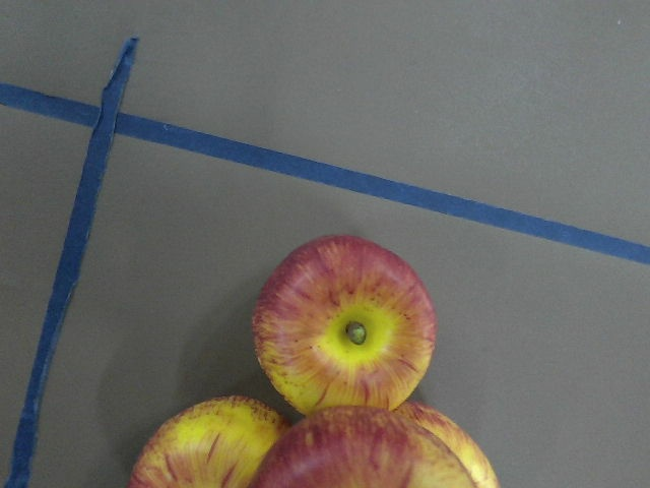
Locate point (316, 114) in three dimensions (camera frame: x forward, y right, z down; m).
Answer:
(0.226, -0.004, -0.063)

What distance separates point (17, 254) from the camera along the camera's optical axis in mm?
207

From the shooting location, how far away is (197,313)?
0.22 m

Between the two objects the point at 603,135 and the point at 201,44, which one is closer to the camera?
the point at 201,44

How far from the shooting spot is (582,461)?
0.24 meters

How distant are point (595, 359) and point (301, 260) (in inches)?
6.81

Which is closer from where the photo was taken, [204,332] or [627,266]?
[204,332]

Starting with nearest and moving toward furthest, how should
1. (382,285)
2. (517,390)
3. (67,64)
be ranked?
(382,285)
(67,64)
(517,390)

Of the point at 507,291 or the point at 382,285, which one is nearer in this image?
the point at 382,285

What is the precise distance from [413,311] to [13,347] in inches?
6.84

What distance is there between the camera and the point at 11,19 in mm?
209

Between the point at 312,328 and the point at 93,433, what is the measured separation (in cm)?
12.0

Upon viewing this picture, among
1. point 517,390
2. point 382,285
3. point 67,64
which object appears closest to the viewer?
point 382,285

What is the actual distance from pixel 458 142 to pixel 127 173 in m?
0.16

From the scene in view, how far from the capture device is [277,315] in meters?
0.17

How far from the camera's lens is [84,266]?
0.21 meters

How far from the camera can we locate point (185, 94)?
0.715ft

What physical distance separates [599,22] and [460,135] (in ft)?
0.33

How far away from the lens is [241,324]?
0.22m

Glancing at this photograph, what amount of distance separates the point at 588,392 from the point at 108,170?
0.26 m

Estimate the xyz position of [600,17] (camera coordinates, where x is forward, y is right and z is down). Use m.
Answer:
(0.248, 0.146, -0.121)

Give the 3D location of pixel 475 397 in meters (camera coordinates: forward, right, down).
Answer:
(0.234, 0.075, 0.075)

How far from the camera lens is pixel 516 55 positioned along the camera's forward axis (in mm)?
241
